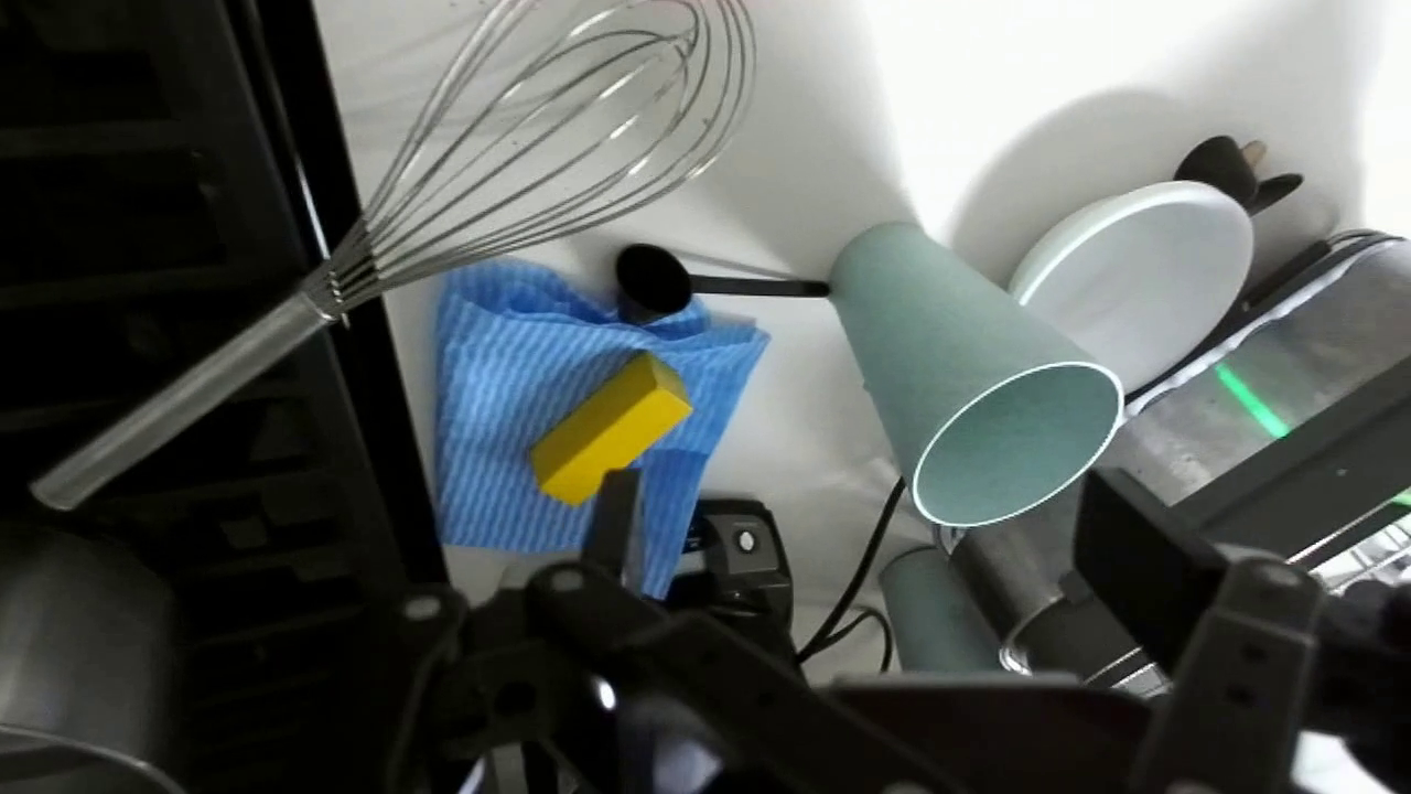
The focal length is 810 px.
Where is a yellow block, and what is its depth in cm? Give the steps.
Pixel: (634, 409)
Opposite edges: (540, 486), (676, 373)
Size in pixels = √((676 - 540)² + (486 - 373)²) = 177 px
Real size ≈ 8.5 cm
Distance = focal length · real size / size in pixels = 810 · 8.5 / 177 = 38.9 cm
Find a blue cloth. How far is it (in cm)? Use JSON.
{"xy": [536, 345], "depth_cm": 35.5}
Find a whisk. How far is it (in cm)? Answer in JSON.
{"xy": [595, 117], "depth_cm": 31.5}
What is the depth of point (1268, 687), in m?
0.09
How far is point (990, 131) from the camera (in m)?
0.37
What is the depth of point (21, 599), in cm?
28.8
